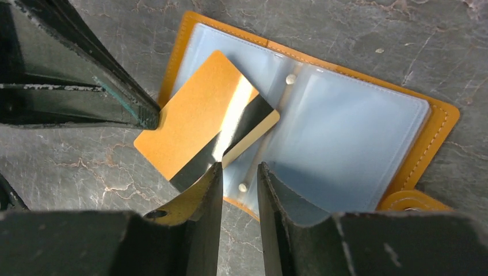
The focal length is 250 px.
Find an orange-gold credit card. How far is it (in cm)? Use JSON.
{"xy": [217, 115], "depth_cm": 14.6}
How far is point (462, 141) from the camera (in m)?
0.11
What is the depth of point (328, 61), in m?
0.14
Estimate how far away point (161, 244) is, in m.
0.04
